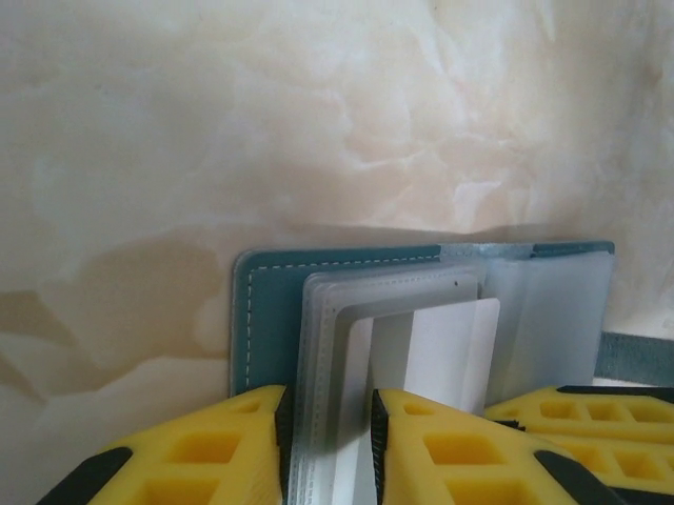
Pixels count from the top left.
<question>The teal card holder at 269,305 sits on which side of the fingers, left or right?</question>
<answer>Going by the photo, left.</answer>
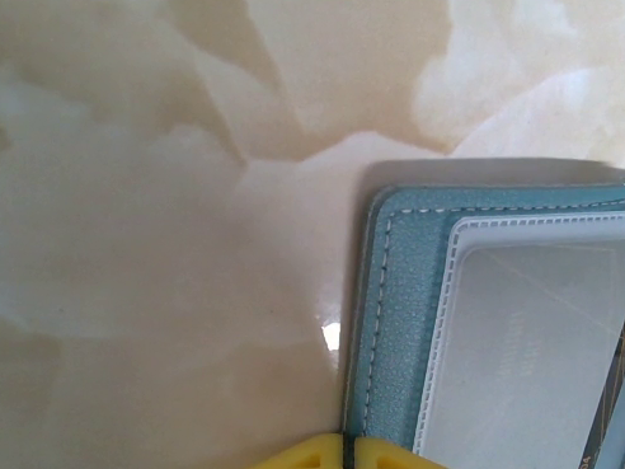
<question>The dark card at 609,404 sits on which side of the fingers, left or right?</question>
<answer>Going by the photo, right.</answer>
